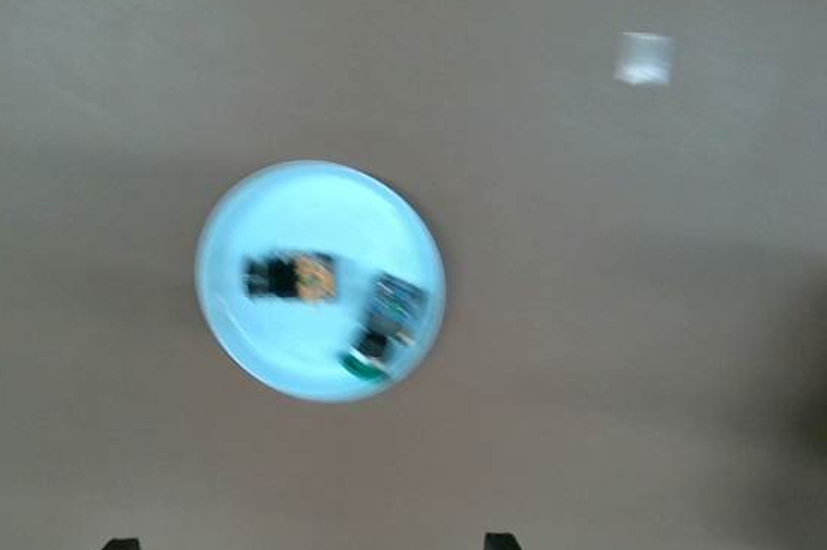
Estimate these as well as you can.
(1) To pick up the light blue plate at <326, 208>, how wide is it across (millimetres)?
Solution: 194 millimetres.
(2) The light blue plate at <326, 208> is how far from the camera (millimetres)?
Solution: 436 millimetres.
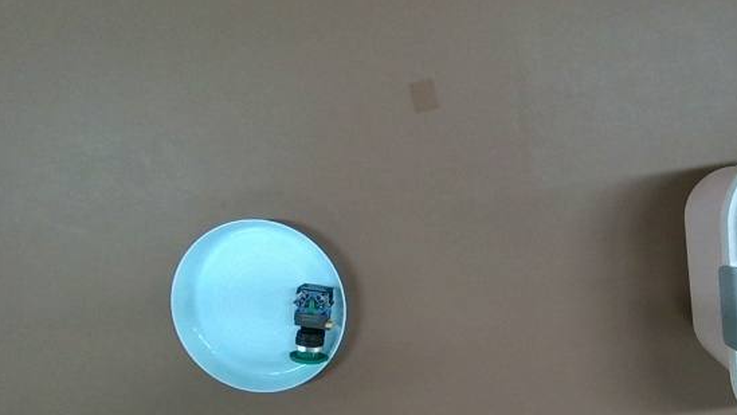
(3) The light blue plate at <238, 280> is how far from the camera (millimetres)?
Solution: 552 millimetres.
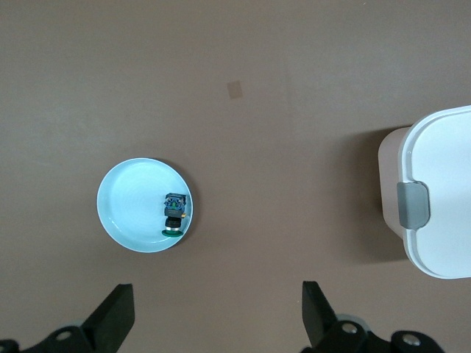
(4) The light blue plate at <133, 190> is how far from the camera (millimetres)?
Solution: 553 millimetres.
